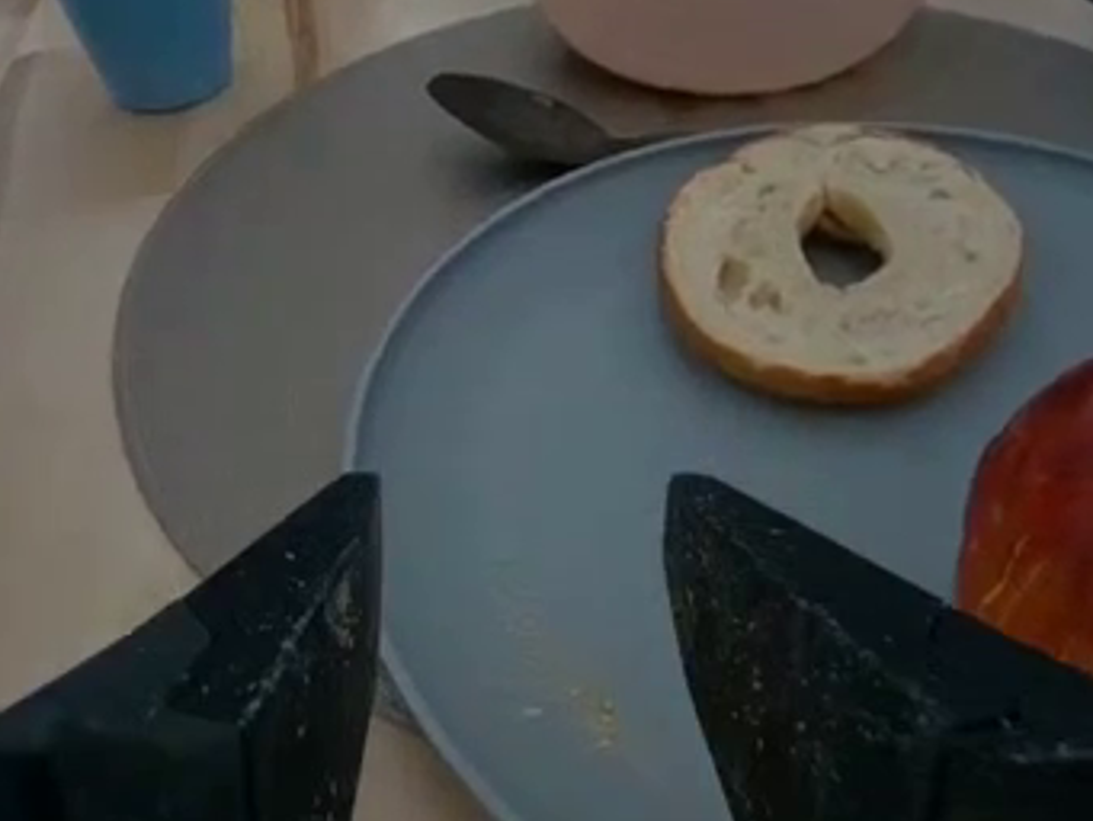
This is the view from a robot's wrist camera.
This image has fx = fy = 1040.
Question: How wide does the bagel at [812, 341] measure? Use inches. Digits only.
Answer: 3.7

